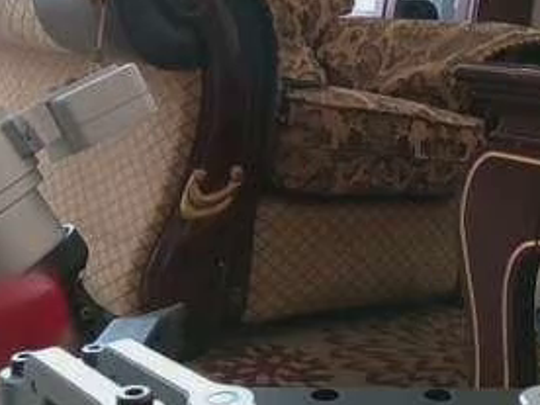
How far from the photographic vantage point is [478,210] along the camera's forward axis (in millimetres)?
919

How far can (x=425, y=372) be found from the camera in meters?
1.311

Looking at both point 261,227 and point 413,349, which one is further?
point 413,349

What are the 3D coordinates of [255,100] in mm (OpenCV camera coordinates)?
(-22, -162, 1206)

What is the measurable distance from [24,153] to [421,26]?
5.565ft

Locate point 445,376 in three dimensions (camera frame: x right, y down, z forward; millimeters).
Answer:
(298, 295, 1307)

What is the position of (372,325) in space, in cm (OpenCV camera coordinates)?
(20.5, 24.3, 153.4)

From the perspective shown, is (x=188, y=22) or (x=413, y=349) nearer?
(x=188, y=22)

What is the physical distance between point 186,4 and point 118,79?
32.17 inches

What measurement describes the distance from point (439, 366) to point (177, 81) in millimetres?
671

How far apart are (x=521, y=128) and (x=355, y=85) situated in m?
1.031

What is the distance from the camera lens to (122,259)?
1.202 metres

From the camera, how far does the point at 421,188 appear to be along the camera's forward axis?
1476 millimetres

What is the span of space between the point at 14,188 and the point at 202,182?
2.931ft

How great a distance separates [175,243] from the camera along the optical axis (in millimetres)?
1179

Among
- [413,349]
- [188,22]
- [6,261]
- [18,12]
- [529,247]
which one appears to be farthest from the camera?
[413,349]

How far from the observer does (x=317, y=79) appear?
1788mm

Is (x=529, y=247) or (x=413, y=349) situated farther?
(x=413, y=349)

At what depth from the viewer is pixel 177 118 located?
117.2 centimetres

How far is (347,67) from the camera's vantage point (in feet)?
6.317

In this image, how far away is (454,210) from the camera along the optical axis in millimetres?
1640

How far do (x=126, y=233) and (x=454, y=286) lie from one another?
81.1 cm

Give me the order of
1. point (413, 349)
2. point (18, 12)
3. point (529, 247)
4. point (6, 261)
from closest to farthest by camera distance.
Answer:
point (6, 261)
point (529, 247)
point (18, 12)
point (413, 349)
